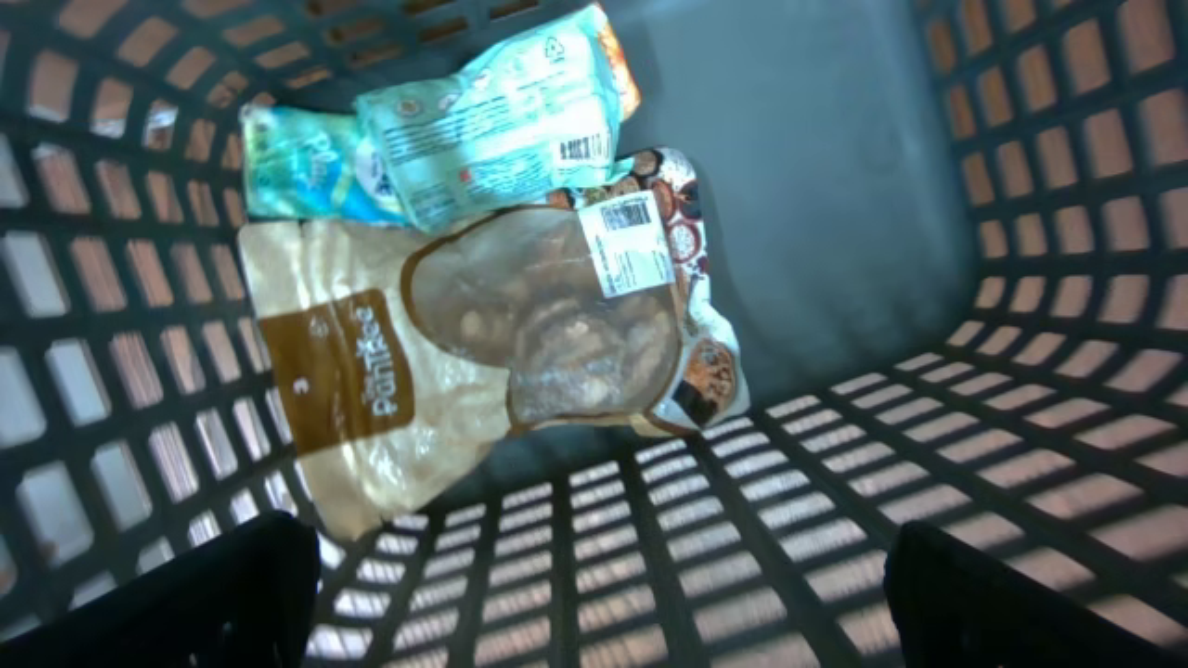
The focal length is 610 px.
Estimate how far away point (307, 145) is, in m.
0.284
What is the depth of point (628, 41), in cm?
31.9
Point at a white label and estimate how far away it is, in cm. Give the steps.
Location: (620, 221)
Endpoints: (615, 200), (639, 289)
Size in pixels = sqrt((639 - 615)**2 + (289 - 200)**2) = 92 px
Real size ~ 4.6 cm
Depth = focal length * real size / size in pixels = 610 * 4.6 / 92 = 30.5 cm
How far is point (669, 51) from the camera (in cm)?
32.1
